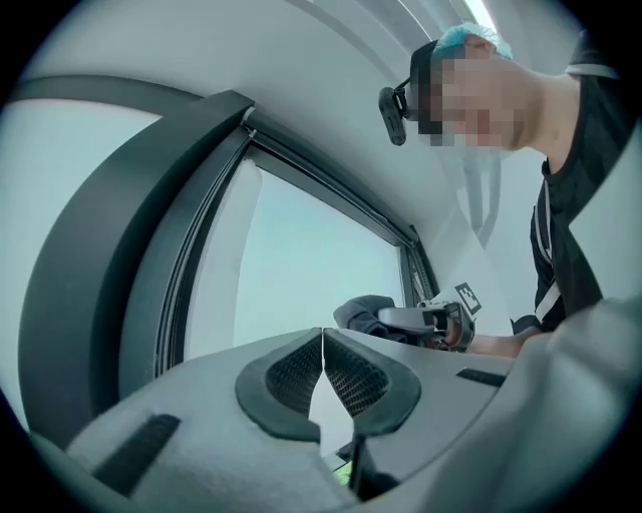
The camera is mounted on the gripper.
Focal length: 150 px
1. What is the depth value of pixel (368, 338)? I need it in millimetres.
approximately 86 millimetres
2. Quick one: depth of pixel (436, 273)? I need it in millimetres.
approximately 625 millimetres
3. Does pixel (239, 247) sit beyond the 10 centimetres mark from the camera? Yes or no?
yes
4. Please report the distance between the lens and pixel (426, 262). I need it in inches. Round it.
approximately 26 inches
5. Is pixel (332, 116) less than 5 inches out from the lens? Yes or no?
no
